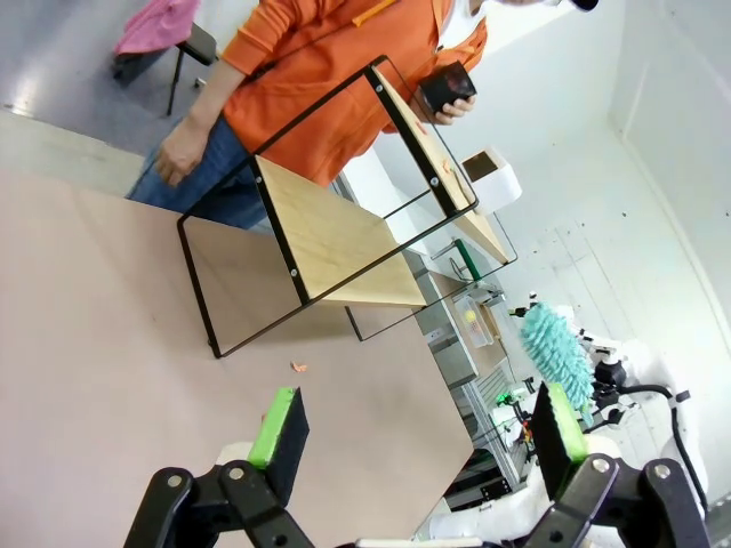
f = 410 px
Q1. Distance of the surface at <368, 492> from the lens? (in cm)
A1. 63.1 cm.

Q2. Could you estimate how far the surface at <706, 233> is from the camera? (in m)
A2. 2.193 m.

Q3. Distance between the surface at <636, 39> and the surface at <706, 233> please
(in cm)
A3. 145.9 cm.

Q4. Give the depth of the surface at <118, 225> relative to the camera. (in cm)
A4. 44.8 cm.

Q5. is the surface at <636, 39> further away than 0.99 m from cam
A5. Yes.

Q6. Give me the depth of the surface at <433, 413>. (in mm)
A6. 1076 mm.

